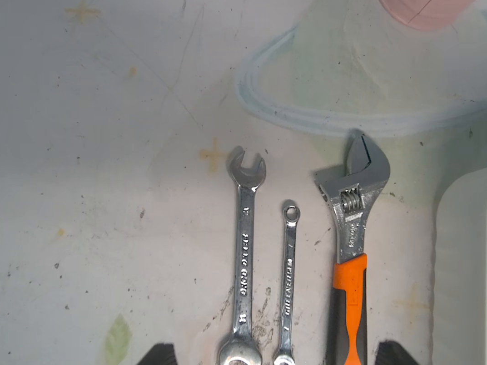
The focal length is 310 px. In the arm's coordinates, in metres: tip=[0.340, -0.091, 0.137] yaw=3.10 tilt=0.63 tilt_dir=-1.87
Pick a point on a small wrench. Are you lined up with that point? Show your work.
Small wrench: at (291, 212)
Spot straight below the gripper: (245, 269)
Offset right in the picture: about 0.034 m
Offset up in the picture: about 0.037 m
Picture right, in the arm's axes = (cos(yaw), sin(yaw)) = (cos(3.10), sin(3.10)) = (-0.999, 0.042)
Picture up, in the arm's axes = (-sin(yaw), cos(yaw)) = (-0.042, -0.999)
Move = offset right * picture right + offset up * picture up = 0.034 * (-0.999, 0.042) + 0.037 * (-0.042, -0.999) = (-0.036, -0.036) m
Target = tip + move = (0.340, -0.091) + (-0.036, -0.036) = (0.304, -0.127) m
Length of the move = sqrt((-0.036)^2 + (-0.036)^2) = 0.051 m
Lined up (within 0.02 m)? 0.051 >= 0.02, so no
